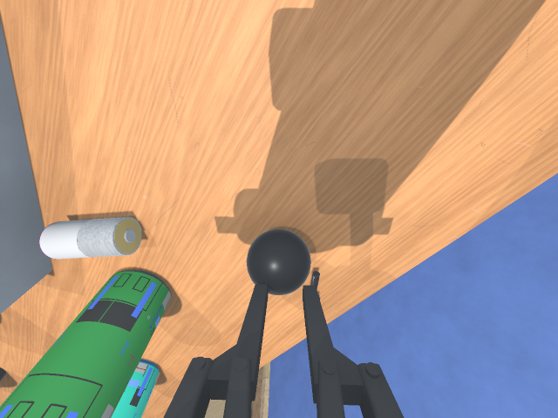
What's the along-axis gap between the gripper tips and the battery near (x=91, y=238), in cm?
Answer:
about 1.2 cm
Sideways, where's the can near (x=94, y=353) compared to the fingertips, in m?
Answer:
0.114 m to the left
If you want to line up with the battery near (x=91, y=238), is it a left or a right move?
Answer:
left
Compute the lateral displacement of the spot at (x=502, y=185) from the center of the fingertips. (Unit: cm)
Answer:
13.5 cm to the right
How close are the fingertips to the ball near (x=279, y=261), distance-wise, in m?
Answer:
about 0.019 m
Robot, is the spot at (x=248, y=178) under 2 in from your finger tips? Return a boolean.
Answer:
false
